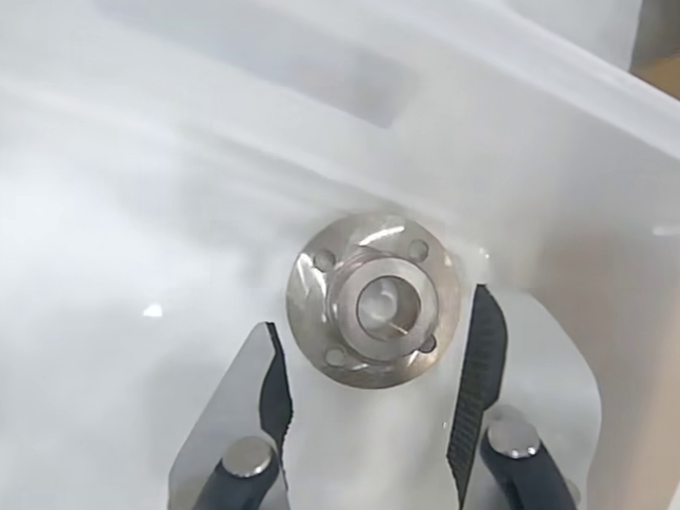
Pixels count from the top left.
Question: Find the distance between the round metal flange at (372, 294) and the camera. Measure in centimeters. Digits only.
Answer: 15.5

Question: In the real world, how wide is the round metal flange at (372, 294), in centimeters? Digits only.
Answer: 5.3

